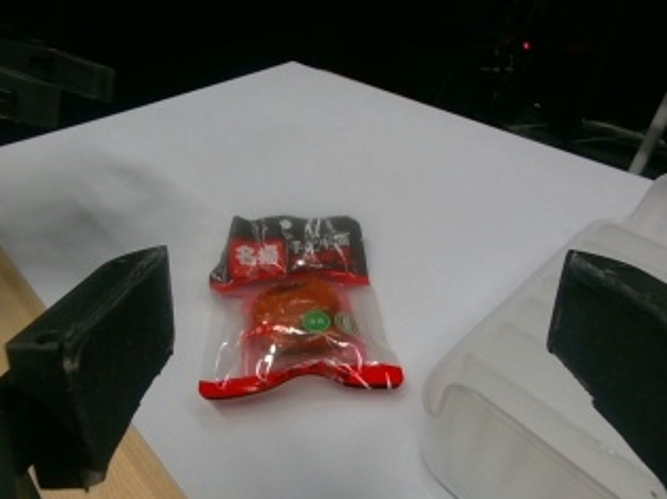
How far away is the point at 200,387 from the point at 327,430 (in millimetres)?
75

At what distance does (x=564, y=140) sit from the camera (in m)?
1.920

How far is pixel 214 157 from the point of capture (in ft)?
1.607

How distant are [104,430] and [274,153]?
451 millimetres

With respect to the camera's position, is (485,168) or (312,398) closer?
(312,398)

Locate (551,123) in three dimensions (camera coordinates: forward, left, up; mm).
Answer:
(2031, -944, 547)

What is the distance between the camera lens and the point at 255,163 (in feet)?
1.578

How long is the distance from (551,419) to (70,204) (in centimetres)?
41.6

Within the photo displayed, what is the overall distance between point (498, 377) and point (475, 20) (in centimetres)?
165.5

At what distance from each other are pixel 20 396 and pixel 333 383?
227 mm

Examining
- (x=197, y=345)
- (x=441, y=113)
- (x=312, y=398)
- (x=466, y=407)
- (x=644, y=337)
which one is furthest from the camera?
(x=441, y=113)

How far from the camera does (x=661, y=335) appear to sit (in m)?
0.067

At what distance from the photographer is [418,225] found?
404mm

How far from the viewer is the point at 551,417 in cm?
23.2

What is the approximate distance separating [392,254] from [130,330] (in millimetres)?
306

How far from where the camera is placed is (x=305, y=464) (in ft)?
0.778

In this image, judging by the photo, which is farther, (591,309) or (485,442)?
(485,442)

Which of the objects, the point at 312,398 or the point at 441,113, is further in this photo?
the point at 441,113

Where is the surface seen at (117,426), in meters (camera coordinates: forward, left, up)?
(0.072, 0.035, -0.029)

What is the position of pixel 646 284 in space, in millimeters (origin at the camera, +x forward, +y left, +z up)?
(76, -51, -6)

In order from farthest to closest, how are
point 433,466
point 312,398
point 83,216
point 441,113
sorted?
point 441,113 → point 83,216 → point 312,398 → point 433,466

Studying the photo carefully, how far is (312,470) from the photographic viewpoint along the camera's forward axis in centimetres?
23.5

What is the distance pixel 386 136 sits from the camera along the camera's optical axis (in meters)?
0.538
